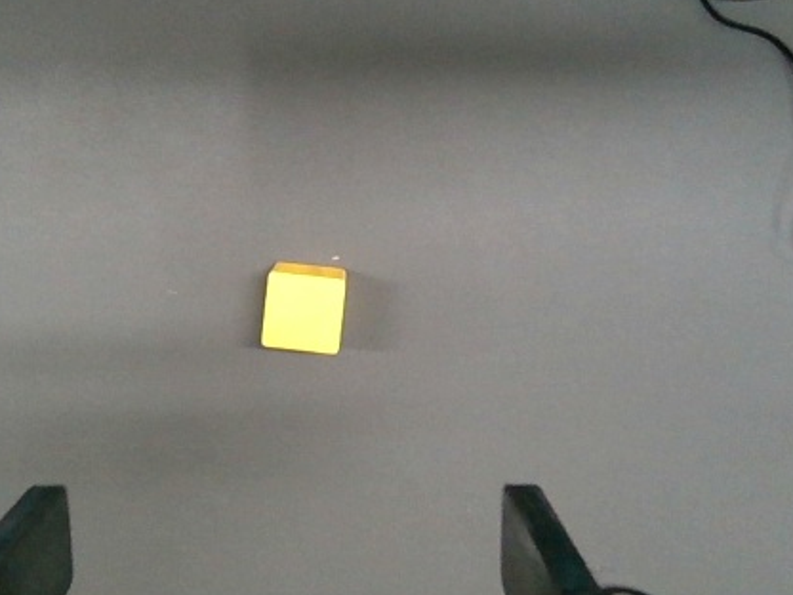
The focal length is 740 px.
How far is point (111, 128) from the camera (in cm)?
52.4
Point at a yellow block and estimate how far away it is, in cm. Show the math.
Pixel: (304, 304)
Edges: (300, 349), (308, 265)
Span in the image = √((308 − 300)² + (349 − 265)²) = 84 px
Physical span ≈ 5.5 cm
Distance = focal length × physical span / span in the image = 740 × 5.5 / 84 = 48.5 cm
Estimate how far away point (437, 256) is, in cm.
52.3
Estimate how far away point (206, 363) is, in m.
0.537
